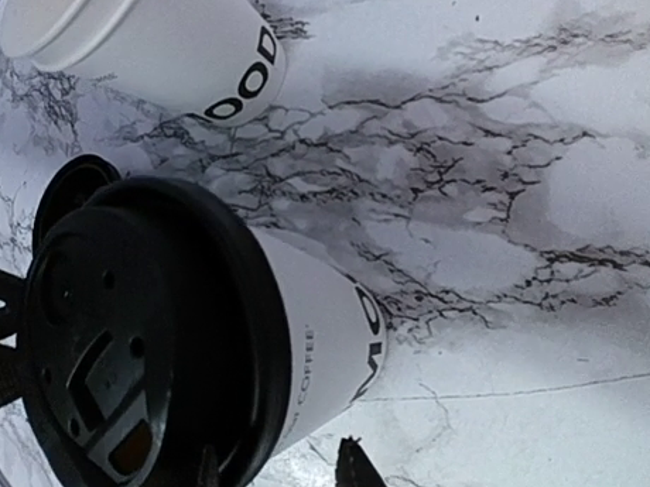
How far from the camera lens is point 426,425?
0.607 ft

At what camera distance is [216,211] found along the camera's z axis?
103 mm

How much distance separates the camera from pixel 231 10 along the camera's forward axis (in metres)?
0.195

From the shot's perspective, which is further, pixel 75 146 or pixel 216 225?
pixel 75 146

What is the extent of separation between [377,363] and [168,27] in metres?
0.155

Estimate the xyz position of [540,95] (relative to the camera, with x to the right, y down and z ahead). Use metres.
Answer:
(0.091, -0.060, 0.185)

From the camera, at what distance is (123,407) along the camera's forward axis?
0.094 metres

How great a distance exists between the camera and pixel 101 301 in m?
0.101

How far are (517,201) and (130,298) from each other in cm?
14.9

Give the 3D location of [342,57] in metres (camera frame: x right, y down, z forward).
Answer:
(0.010, -0.093, 0.232)

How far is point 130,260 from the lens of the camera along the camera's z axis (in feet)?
0.320

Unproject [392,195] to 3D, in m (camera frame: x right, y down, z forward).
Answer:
(0.029, -0.021, 0.209)

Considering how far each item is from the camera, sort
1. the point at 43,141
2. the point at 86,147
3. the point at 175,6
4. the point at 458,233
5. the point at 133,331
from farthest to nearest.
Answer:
1. the point at 43,141
2. the point at 86,147
3. the point at 458,233
4. the point at 175,6
5. the point at 133,331

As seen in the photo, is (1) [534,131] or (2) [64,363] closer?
(2) [64,363]

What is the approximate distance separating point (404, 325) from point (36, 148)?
340 millimetres

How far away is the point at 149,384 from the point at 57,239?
49mm

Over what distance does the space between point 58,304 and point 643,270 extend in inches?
7.60

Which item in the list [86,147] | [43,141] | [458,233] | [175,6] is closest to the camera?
[175,6]

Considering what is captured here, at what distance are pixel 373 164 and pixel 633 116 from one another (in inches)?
4.56

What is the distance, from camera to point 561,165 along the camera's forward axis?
17.7 centimetres

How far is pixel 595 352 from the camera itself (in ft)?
0.527

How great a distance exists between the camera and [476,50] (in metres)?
0.201

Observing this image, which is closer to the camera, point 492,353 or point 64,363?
point 64,363
